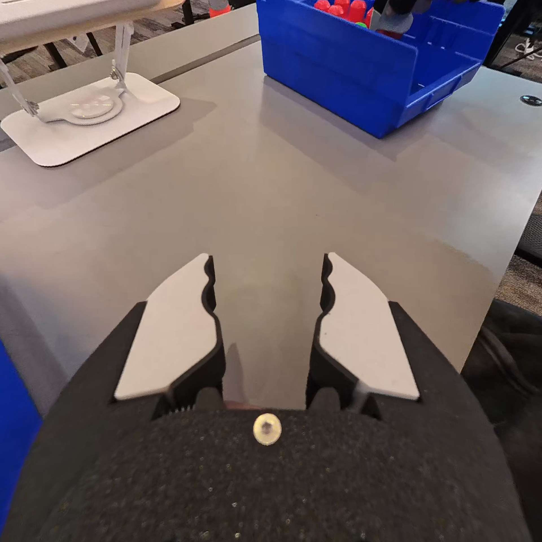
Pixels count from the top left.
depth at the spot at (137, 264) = 23.0 centimetres
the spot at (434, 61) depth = 37.5 centimetres
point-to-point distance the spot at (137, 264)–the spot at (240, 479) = 23.3 centimetres
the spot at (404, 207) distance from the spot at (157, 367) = 29.8 centimetres
